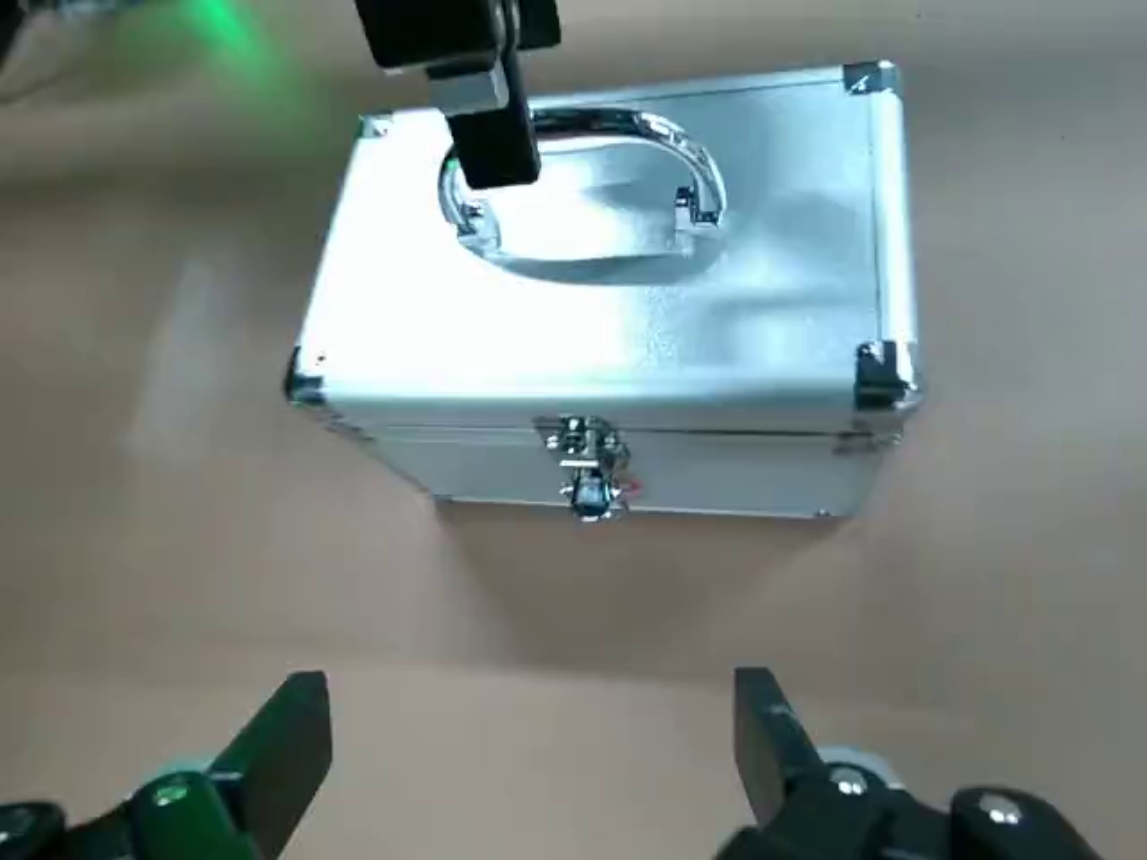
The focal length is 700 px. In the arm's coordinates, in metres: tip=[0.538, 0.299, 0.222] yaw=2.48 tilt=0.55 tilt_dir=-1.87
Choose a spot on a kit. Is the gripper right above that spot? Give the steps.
Kit: pixel (671, 323)
Spot straight below the gripper: (652, 702)
Offset right in the image ≈ 0.030 m
Offset up in the image ≈ 0.127 m
Image right, in the arm's axes = (cos(yaw), sin(yaw)) = (cos(2.48), sin(2.48)) = (-0.789, 0.614)
Image up, in the arm's axes = (-sin(yaw), cos(yaw)) = (-0.614, -0.789)
Move = offset right × image right + offset up × image up = 0.030 × (-0.789, 0.614) + 0.127 × (-0.614, -0.789) = (-0.102, -0.082) m
Goal = tip + move = (0.538, 0.299) + (-0.102, -0.082) = (0.436, 0.217) m
Distance to move = √((-0.102)² + (-0.082)²) = 0.131 m
Lined up (within 0.02 m)? 0.131 ≥ 0.02, so no
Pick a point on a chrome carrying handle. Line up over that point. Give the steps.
Chrome carrying handle: pixel (703, 201)
Spot straight below the gripper: (652, 702)
Offset right in the image ≈ 0.046 m
Offset up in the image ≈ 0.169 m
Image right, in the arm's axes = (cos(yaw), sin(yaw)) = (cos(2.48), sin(2.48)) = (-0.789, 0.614)
Image up, in the arm's axes = (-sin(yaw), cos(yaw)) = (-0.614, -0.789)
Move = offset right × image right + offset up × image up = 0.046 × (-0.789, 0.614) + 0.169 × (-0.614, -0.789) = (-0.140, -0.105) m
Goal = tip + move = (0.538, 0.299) + (-0.140, -0.105) = (0.398, 0.194) m
Distance to move = √((-0.140)² + (-0.105)²) = 0.175 m
Lined up before the move (within 0.02 m)? 0.175 ≥ 0.02, so no
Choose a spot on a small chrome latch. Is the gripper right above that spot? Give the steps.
Small chrome latch: pixel (586, 447)
Spot straight below the gripper: (652, 702)
Offset right in the image ≈ -0.008 m
Offset up in the image ≈ 0.093 m
Image right, in the arm's axes = (cos(yaw), sin(yaw)) = (cos(2.48), sin(2.48)) = (-0.789, 0.614)
Image up, in the arm's axes = (-sin(yaw), cos(yaw)) = (-0.614, -0.789)
Move = offset right × image right + offset up × image up = -0.008 × (-0.789, 0.614) + 0.093 × (-0.614, -0.789) = (-0.051, -0.078) m
Goal = tip + move = (0.538, 0.299) + (-0.051, -0.078) = (0.487, 0.221) m
Distance to move = √((-0.051)² + (-0.078)²) = 0.093 m
Lined up (within 0.02 m)? 0.093 ≥ 0.02, so no
